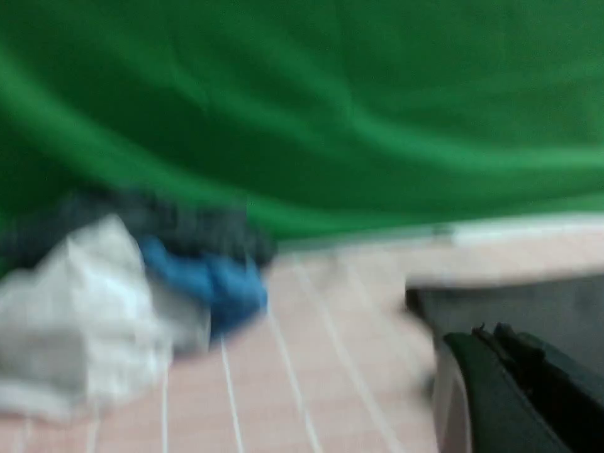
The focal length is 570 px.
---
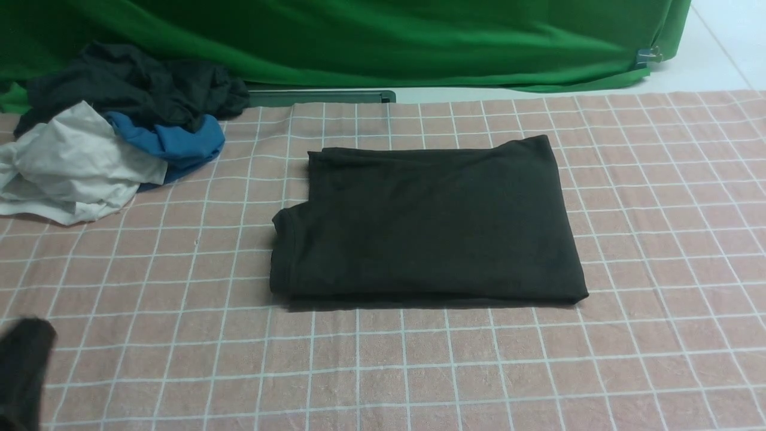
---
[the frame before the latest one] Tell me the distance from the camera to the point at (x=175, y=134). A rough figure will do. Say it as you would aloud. Sixty-four centimetres
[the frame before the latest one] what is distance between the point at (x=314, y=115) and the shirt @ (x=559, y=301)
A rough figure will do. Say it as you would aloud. Thirty-two centimetres
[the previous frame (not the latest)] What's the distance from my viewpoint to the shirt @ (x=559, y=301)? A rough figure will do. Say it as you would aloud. Fifty-four centimetres
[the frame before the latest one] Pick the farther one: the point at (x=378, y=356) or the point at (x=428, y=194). The point at (x=428, y=194)
